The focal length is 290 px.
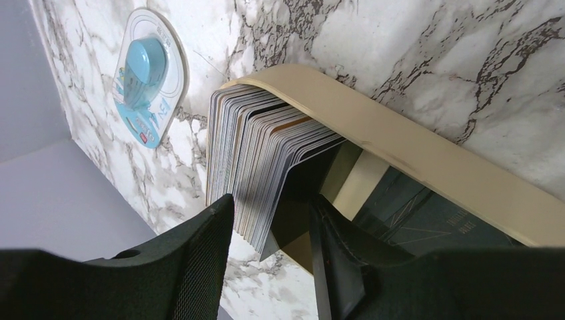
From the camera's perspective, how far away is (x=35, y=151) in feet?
1.67

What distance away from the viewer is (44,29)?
0.35 metres

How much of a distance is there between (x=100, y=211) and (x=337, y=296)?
534mm

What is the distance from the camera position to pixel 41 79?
41.9 cm

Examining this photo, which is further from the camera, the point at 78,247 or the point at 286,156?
the point at 78,247

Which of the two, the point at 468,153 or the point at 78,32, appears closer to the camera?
the point at 468,153

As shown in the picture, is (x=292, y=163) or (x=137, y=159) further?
(x=137, y=159)

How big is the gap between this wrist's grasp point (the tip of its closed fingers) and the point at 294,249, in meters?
0.04

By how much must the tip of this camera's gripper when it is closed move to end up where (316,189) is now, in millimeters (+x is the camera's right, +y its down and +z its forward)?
(22, -6, -7)

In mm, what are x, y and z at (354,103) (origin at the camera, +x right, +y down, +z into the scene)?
(30, -26, 125)

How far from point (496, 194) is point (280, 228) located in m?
0.09

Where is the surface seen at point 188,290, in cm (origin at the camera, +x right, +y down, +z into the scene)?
(-2.7, 3.5, 8.0)

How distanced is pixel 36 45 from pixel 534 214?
20.99 inches

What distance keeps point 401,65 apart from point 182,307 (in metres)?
0.13

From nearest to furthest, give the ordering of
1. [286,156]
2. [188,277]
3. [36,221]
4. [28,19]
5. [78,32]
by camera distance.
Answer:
[188,277] < [286,156] < [78,32] < [28,19] < [36,221]

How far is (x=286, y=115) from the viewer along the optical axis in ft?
0.40

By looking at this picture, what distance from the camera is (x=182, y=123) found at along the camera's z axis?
0.26 m

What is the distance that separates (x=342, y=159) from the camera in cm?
14.1

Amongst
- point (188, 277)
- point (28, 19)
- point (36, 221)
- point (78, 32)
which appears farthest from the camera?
point (36, 221)

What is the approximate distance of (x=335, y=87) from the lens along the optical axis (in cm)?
13.5

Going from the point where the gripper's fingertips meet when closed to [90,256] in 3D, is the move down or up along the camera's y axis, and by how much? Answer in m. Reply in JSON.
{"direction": "down", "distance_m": 0.129}

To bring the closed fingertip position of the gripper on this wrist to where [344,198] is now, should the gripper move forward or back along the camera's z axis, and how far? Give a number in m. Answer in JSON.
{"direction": "forward", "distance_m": 0.019}

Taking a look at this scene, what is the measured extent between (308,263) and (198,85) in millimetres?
154

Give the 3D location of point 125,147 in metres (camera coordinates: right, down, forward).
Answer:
(-0.209, -0.022, 0.375)

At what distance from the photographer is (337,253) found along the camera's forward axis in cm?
8.4

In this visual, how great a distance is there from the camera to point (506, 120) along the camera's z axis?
0.12 metres

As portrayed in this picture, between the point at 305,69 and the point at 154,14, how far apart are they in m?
0.14
